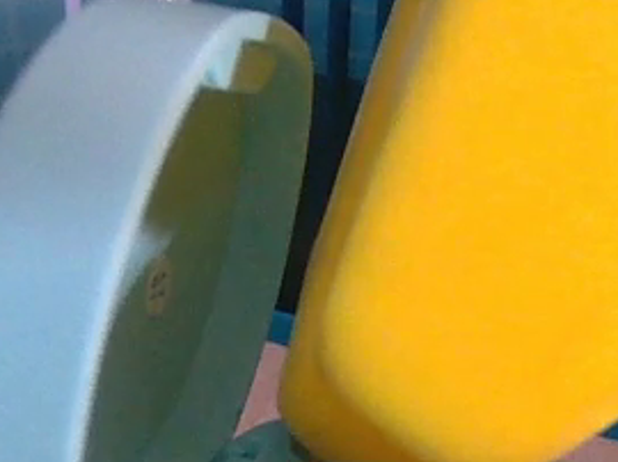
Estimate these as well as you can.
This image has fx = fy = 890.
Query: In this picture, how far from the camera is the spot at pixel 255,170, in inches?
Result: Somewhere near 3.3 in.
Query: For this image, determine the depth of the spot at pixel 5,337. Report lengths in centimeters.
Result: Maybe 4.3 cm.
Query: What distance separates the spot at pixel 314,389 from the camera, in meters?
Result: Close to 0.062 m.
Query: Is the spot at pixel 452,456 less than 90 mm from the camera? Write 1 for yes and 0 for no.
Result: 1
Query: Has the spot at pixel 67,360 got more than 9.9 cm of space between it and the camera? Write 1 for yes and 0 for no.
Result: 0
